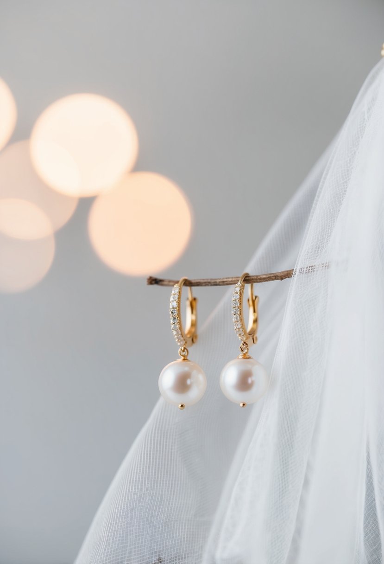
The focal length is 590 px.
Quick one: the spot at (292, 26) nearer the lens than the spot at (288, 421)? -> no
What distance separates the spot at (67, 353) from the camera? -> 15.3 cm
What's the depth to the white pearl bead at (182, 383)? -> 12.3 cm
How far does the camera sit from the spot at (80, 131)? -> 15.6 cm
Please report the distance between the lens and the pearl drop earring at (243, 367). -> 12.1 cm
